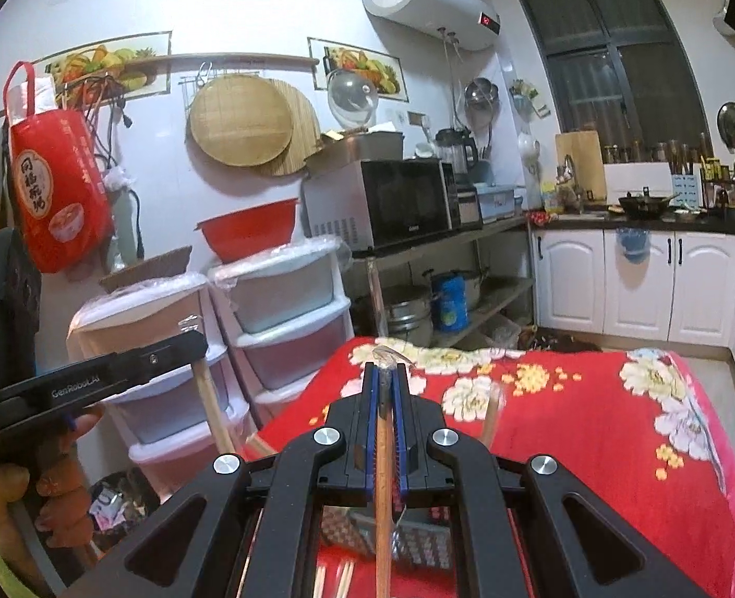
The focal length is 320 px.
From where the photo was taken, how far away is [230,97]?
85.8 centimetres

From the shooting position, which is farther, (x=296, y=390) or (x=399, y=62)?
(x=399, y=62)

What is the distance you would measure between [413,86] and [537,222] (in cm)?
99.8

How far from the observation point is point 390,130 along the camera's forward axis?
862 mm

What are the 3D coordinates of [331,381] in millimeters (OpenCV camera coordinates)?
(-77, 173, 659)

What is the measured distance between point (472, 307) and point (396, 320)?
0.491m

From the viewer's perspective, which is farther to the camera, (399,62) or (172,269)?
(399,62)

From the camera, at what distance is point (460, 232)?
1.185 metres

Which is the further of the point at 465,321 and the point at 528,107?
the point at 528,107

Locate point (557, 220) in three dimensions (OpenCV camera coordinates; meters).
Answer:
(1.003, -0.418, 1.449)

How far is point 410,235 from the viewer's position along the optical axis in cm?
99.1

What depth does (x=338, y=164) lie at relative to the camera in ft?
3.015

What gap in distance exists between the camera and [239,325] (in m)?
0.727

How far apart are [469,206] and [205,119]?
103.3 cm

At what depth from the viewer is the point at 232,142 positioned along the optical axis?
883 millimetres

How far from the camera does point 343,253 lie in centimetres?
89.1

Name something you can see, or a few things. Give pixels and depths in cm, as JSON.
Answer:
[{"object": "checkered box", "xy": [424, 542], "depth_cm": 21.7}, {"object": "red floral cloth", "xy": [596, 448], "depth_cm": 31.2}, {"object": "microwave", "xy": [387, 202], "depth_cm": 91.6}]

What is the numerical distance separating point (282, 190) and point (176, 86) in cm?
56.3
